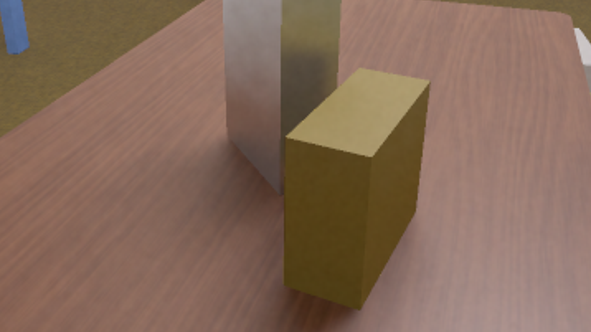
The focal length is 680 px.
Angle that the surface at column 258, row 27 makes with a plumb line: 0°
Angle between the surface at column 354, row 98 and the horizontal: 0°
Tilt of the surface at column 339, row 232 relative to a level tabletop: 90°
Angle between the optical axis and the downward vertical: 60°
